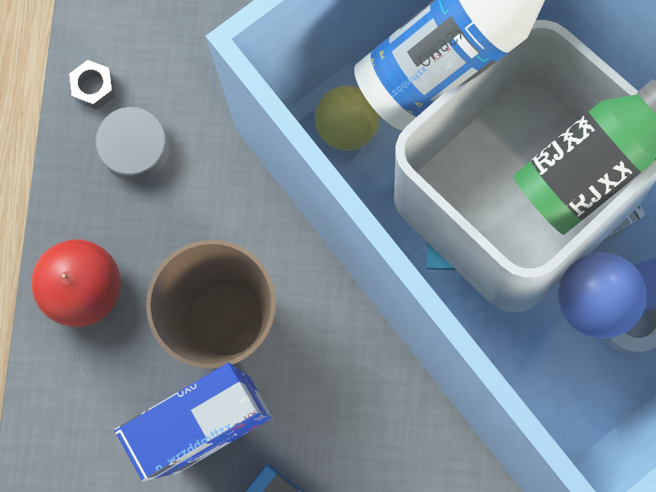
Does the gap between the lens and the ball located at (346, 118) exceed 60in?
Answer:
No
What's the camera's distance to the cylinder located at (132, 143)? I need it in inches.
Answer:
34.6
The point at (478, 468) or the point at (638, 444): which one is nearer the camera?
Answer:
point at (638, 444)
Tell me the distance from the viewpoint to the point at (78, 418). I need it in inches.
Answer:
34.2
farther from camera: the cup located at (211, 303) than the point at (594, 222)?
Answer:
Yes
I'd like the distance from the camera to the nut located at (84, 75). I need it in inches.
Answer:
35.6
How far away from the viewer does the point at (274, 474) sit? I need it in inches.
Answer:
32.5
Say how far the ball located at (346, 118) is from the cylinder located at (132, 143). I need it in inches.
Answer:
6.7
